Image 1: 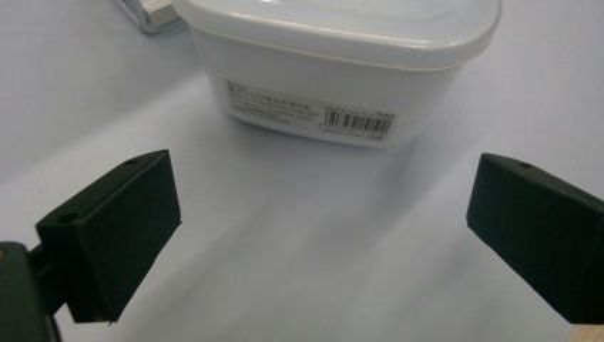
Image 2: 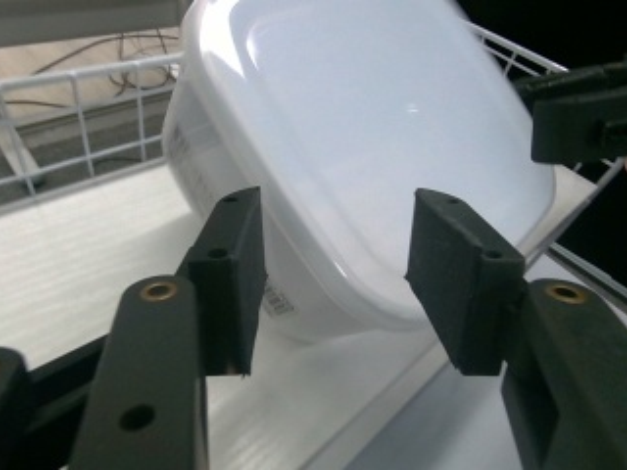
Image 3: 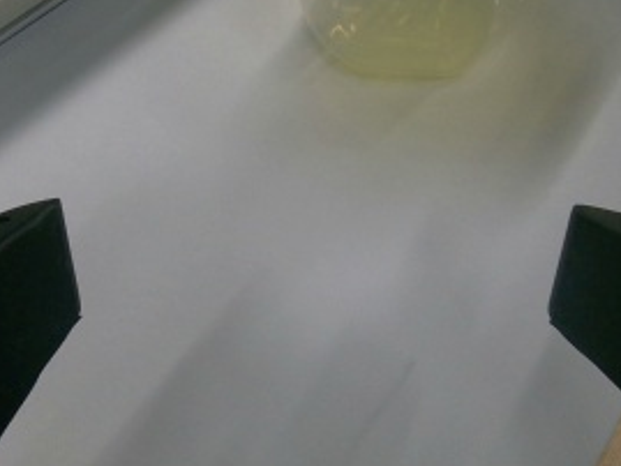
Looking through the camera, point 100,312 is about 5.3 in away.
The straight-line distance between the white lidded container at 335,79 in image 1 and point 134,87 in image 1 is 4.5 in.
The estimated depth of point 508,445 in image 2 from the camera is 13.9 in.
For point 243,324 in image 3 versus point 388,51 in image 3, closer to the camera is point 243,324 in image 3.
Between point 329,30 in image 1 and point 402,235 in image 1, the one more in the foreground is point 329,30 in image 1.
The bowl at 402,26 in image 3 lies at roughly 7.5 in from the camera.
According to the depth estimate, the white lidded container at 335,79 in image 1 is 4.1 in from the camera.
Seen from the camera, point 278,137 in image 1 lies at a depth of 5.8 in.
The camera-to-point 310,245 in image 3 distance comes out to 5.7 in.
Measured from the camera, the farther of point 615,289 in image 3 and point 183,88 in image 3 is point 183,88 in image 3.
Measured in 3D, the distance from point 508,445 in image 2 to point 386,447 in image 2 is 4.2 in.
